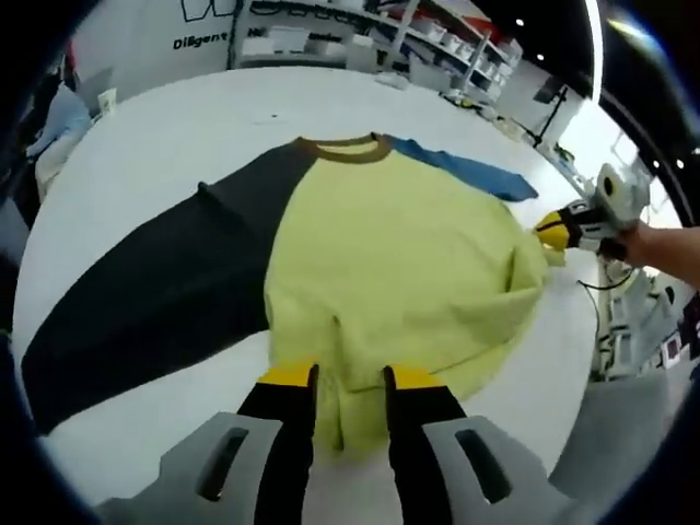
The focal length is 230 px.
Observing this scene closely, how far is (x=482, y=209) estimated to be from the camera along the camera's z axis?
10.82 inches

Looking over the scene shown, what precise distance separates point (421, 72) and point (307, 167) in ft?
4.646

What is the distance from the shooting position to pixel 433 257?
0.196 m

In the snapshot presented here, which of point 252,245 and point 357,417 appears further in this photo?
point 252,245

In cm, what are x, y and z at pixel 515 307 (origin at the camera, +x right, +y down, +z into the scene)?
(14.2, 4.0, 16.6)

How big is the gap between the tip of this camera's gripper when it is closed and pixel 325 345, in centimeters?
1.6

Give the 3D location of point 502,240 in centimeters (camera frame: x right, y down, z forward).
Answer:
(18.6, -2.8, 24.9)

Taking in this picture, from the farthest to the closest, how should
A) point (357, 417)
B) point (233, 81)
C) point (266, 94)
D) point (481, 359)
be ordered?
point (233, 81) > point (266, 94) > point (481, 359) > point (357, 417)

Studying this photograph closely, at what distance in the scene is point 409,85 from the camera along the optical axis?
866 mm

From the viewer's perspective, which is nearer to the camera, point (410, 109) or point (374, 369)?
point (374, 369)

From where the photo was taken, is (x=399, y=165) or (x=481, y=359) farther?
(x=399, y=165)

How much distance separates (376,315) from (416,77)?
4.901 ft

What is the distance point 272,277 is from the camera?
0.145 meters

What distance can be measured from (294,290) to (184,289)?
76 mm

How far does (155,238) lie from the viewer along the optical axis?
0.134 metres

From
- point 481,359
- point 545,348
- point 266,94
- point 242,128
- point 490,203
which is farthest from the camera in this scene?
point 266,94

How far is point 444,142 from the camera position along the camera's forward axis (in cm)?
40.4

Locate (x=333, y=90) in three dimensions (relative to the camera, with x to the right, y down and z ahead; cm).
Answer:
(-5.4, -42.8, 46.2)

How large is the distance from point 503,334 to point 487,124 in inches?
46.49

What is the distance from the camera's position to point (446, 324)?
15.7 cm

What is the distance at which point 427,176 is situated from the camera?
27.8 centimetres

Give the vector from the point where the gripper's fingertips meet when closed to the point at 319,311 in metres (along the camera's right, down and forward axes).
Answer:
(-0.019, -0.020, 0.017)

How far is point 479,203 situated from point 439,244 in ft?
0.443

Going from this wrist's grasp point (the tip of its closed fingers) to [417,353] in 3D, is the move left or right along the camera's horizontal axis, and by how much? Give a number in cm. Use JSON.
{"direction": "right", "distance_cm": 4.4}

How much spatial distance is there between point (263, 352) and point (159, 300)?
80 mm

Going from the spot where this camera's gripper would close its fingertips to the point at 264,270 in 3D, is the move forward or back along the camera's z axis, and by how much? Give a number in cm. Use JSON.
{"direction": "forward", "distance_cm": 2.1}

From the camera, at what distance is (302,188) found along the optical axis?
7.99 inches
